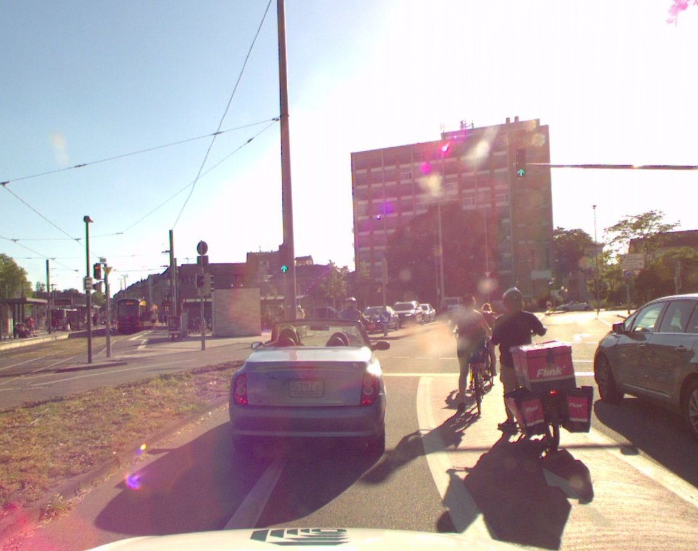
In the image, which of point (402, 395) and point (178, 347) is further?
point (178, 347)

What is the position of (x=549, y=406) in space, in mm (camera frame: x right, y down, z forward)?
(2048, 1373, 6370)

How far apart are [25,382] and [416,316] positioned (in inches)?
1075

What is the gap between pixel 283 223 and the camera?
54.5 ft

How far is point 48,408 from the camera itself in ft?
26.6

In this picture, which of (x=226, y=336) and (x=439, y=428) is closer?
(x=439, y=428)

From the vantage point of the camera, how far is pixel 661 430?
733 cm

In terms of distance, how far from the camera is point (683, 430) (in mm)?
7310

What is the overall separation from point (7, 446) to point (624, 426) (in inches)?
283

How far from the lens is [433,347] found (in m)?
21.3

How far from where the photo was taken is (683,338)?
23.4 ft

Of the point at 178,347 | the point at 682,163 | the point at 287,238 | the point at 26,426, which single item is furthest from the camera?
the point at 178,347

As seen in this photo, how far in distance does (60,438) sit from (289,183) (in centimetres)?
1149

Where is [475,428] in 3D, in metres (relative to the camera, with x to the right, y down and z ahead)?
(1.53, 1.91, 7.51)

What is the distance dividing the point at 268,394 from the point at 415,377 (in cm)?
720

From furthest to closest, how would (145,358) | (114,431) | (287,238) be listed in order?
(145,358) > (287,238) > (114,431)

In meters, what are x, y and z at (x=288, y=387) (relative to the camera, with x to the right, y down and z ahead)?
(-0.65, 1.12, 5.87)

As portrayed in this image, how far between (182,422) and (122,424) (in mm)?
754

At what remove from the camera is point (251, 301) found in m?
34.5

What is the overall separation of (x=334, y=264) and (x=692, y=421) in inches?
1900

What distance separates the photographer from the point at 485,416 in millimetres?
8219

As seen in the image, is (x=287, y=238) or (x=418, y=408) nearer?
(x=418, y=408)

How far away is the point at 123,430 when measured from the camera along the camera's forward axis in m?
6.55
